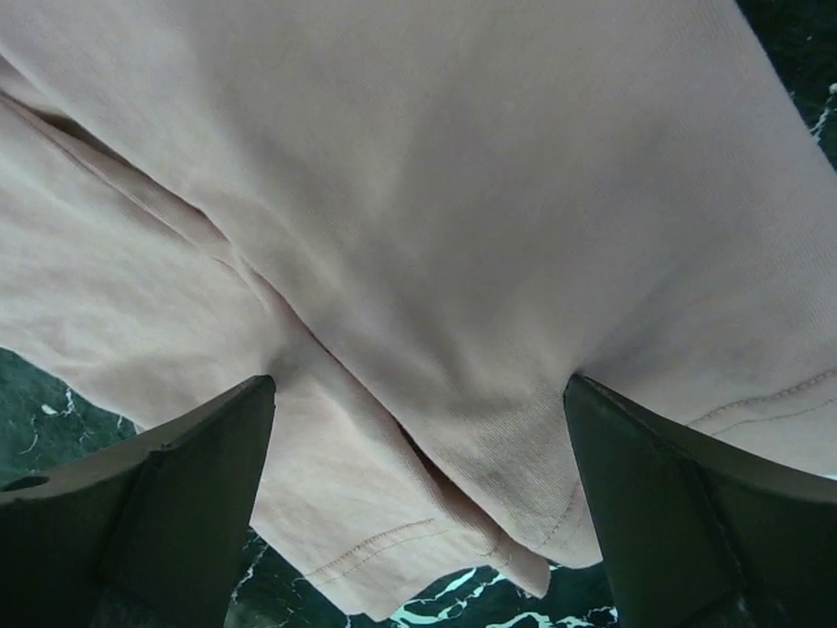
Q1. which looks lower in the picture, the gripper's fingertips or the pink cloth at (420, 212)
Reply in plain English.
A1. In the picture, the gripper's fingertips appear lower than the pink cloth at (420, 212).

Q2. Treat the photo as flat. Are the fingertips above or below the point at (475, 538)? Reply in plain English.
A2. The fingertips appear above the point at (475, 538) in the photo.

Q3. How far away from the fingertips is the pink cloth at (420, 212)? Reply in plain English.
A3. Distance from the claw tips to the pink cloth at (420, 212) is estimated at 0.052m.

